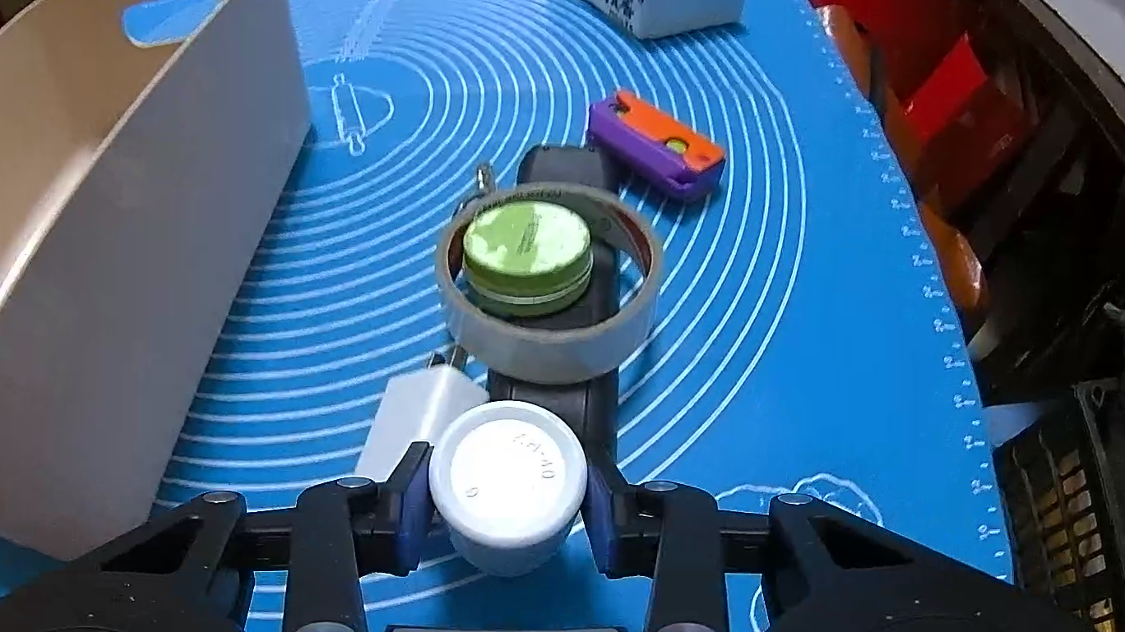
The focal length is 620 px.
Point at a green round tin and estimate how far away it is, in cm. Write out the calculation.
Position in the image: (526, 258)
Opposite edges: (462, 260), (592, 260)
Size in the image = 592 - 462 = 130 px
Actual size ~ 4.7 cm
Distance from the camera = focal length * actual size / size in the image = 620 * 4.7 / 130 = 22.4 cm
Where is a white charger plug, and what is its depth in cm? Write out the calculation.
Position in the image: (423, 412)
Opposite edges: (359, 458), (460, 371)
Size in the image = sqrt((460 - 359)**2 + (458 - 371)**2) = 133 px
Actual size ~ 4.3 cm
Distance from the camera = focal length * actual size / size in the image = 620 * 4.3 / 133 = 20.0 cm
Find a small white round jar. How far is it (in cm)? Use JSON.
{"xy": [507, 486], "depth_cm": 12.4}
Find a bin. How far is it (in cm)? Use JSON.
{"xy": [86, 203], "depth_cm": 14.5}
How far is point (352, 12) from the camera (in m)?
0.418
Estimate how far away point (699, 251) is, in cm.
26.7
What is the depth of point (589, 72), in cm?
35.2
